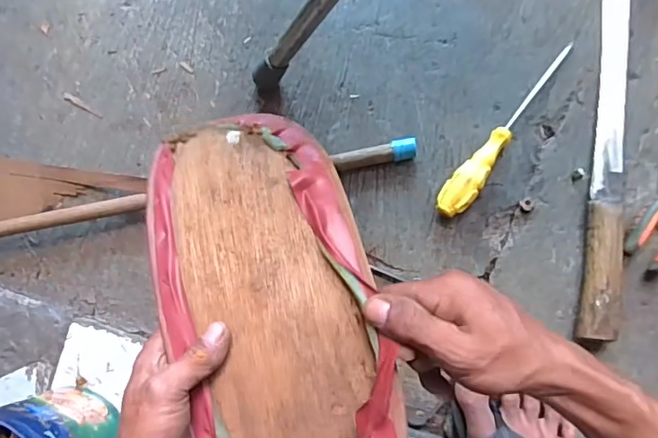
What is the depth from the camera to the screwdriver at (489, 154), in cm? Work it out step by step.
Edges: (572, 44), (439, 215)
Real span across the view ≈ 22.8 cm
Span in pixels = √((572 − 439)² + (215 − 44)²) = 217 px
Focal length ≈ 520 px
Distance = focal length × real span / span in pixels = 520 × 22.8 / 217 = 54.6 cm
